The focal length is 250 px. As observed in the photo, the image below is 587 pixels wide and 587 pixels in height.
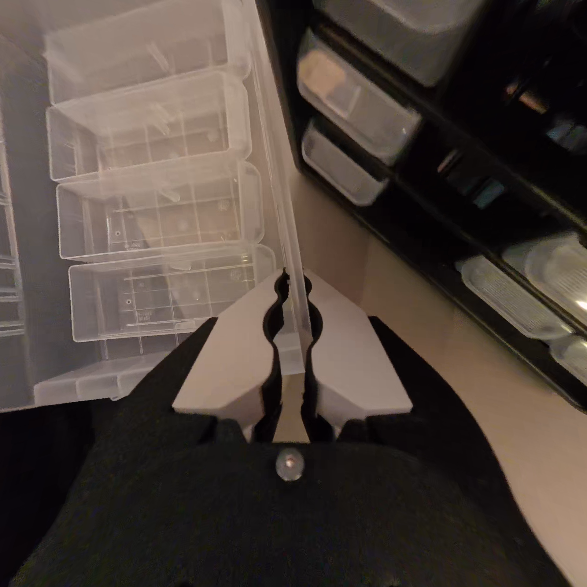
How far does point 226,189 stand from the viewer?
0.634ft

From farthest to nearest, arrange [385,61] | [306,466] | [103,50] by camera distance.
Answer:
[103,50], [385,61], [306,466]

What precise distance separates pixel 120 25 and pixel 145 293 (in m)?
0.191

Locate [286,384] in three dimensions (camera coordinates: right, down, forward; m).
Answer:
(-0.005, 0.074, 0.201)

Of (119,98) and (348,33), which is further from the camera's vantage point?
(119,98)

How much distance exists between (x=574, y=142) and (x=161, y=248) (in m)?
0.222

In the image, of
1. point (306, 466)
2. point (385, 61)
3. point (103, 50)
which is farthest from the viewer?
point (103, 50)

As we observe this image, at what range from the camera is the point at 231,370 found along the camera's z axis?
0.240 feet

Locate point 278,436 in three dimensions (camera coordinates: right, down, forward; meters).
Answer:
(-0.013, 0.117, 0.200)

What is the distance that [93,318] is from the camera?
0.200m

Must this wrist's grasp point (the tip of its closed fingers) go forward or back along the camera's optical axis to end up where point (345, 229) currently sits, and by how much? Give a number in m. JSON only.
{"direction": "forward", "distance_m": 0.045}

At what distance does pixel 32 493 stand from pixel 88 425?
0.050 metres

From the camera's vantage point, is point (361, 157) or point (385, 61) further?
point (361, 157)

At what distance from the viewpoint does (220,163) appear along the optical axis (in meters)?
0.184

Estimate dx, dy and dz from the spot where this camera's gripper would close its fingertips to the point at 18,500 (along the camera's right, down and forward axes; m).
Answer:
(-0.200, 0.165, 0.026)

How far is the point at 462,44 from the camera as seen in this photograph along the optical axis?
0.064 meters

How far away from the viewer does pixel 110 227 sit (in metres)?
0.203

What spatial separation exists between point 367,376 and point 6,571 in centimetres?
27.7

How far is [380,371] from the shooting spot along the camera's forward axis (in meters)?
0.073

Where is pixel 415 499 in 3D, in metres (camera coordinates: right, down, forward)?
(0.022, 0.037, 0.045)

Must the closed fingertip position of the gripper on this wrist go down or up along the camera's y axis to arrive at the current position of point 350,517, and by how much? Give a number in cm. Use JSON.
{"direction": "down", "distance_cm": 5.4}

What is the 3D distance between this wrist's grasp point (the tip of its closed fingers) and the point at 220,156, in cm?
10.5

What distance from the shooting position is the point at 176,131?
0.628 ft

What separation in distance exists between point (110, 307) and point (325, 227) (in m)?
0.189

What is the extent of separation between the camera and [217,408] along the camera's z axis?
0.063 meters

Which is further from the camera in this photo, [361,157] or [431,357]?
[431,357]

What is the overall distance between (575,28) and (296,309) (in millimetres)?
105
